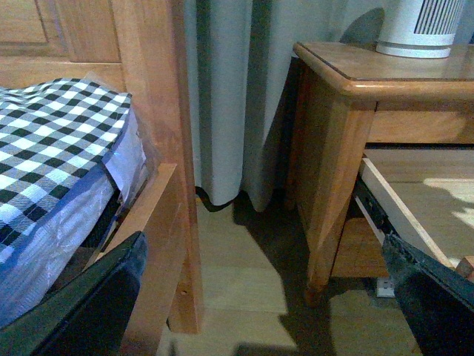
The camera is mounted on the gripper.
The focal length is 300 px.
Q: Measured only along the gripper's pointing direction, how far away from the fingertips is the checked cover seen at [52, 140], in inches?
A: 5.8 inches
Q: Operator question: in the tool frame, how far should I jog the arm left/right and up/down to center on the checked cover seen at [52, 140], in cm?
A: left 16.0 centimetres; down 2.1 centimetres
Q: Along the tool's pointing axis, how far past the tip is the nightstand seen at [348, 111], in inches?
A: 12.3 inches
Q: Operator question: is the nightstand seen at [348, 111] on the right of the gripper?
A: yep
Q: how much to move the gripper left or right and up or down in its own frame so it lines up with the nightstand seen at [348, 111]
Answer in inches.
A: right 5.6 inches; down 1.8 inches
